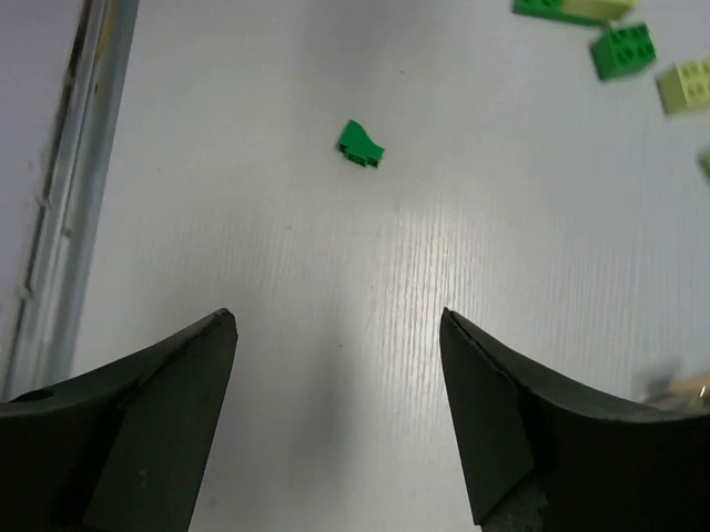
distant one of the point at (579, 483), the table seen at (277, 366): table seen at (277, 366)
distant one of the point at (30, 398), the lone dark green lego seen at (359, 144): lone dark green lego seen at (359, 144)
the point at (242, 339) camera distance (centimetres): 29.7
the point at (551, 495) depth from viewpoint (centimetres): 6.8
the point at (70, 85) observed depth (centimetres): 31.7
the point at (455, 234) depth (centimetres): 31.1
